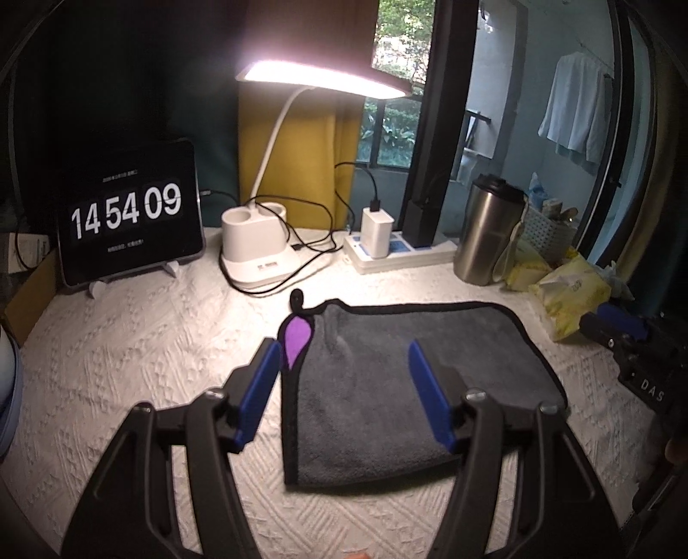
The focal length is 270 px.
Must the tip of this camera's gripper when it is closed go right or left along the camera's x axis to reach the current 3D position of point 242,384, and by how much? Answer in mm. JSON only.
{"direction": "left", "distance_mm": 34}

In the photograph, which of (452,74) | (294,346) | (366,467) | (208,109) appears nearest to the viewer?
(366,467)

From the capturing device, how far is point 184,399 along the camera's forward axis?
18.9 centimetres

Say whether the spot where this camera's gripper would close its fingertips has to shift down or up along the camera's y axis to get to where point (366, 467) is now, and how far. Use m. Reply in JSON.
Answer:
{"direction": "down", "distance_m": 0.099}

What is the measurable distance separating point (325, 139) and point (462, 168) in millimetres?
2113

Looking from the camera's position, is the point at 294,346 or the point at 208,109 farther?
the point at 208,109

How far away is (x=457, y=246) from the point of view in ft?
1.30

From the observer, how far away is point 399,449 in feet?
0.54

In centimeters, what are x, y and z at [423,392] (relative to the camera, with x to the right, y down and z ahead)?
(3.3, 4.6, 9.5)

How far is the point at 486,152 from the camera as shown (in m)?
1.82

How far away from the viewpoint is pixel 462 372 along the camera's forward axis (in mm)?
241

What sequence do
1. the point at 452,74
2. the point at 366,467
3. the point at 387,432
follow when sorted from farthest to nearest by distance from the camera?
the point at 452,74, the point at 387,432, the point at 366,467

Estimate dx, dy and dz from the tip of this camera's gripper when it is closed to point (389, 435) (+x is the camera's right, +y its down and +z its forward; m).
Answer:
(0.037, 0.088, 0.046)

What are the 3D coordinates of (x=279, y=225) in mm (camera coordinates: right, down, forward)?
(-85, -73, 350)

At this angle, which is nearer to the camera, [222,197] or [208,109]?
[208,109]

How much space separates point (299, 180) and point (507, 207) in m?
0.29

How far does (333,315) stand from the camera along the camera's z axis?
0.884 ft

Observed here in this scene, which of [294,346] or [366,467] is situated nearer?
[366,467]

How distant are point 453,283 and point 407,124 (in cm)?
191.9

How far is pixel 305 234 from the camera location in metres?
0.43

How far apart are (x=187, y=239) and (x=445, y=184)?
50.0 centimetres

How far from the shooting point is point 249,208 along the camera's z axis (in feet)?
1.12

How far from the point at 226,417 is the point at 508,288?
449 mm

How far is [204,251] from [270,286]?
11.9cm

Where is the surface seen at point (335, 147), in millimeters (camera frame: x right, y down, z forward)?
(-9, -176, 324)

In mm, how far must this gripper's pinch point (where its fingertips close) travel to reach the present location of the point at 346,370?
107

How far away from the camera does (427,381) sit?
0.09m
